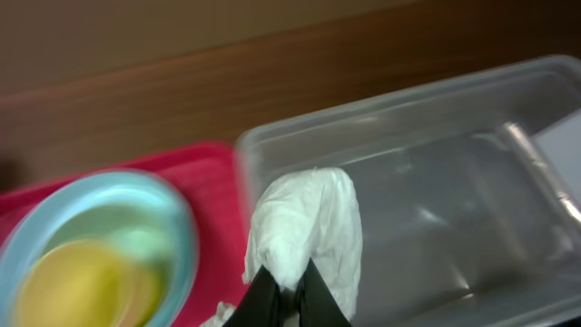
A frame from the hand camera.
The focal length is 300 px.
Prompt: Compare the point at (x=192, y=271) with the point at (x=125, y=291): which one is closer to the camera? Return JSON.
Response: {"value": "point at (x=125, y=291)"}

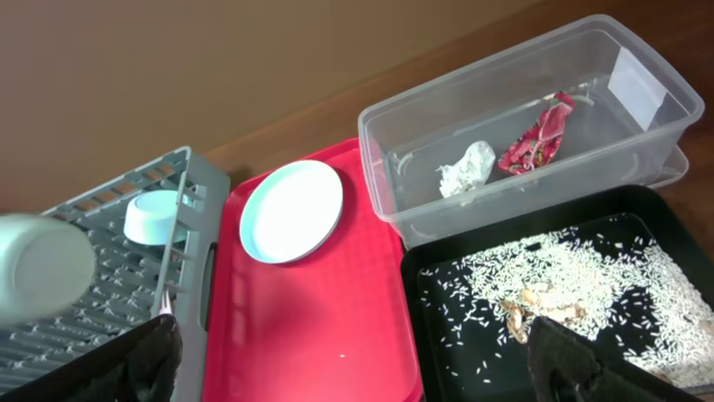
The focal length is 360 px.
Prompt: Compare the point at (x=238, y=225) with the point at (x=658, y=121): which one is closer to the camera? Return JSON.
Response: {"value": "point at (x=658, y=121)"}

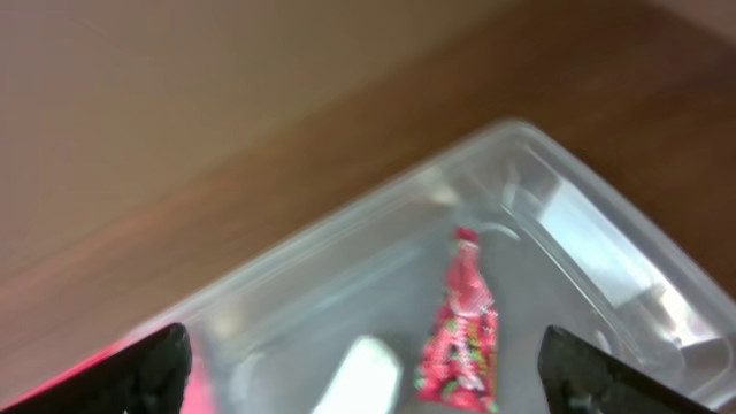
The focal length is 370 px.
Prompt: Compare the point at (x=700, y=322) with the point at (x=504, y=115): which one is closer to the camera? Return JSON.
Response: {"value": "point at (x=700, y=322)"}

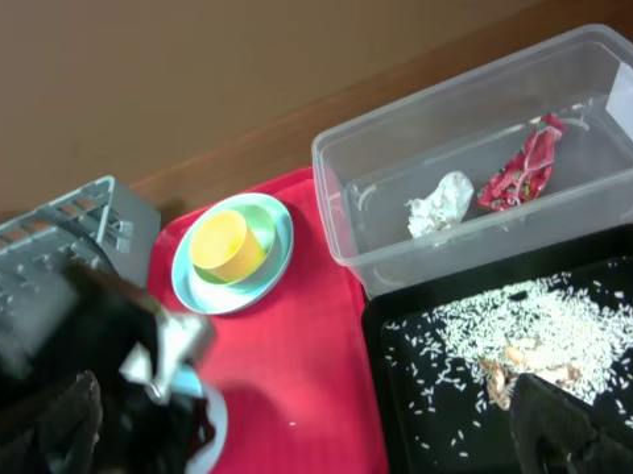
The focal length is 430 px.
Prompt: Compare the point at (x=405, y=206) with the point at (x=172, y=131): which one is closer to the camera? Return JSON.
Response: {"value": "point at (x=405, y=206)"}

